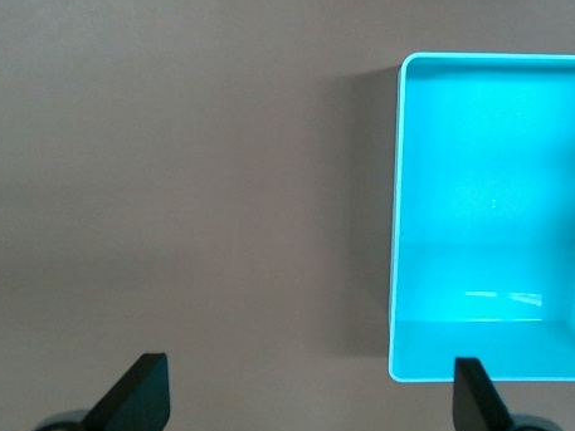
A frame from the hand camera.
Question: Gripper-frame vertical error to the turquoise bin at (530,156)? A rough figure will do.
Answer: You'd move 5 cm up.

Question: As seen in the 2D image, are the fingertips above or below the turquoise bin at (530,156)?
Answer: In the 2D image, the fingertips are below the turquoise bin at (530,156).

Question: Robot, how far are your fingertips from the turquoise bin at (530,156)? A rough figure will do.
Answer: 43 cm from the fingertips.

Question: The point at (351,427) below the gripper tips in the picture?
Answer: Yes.

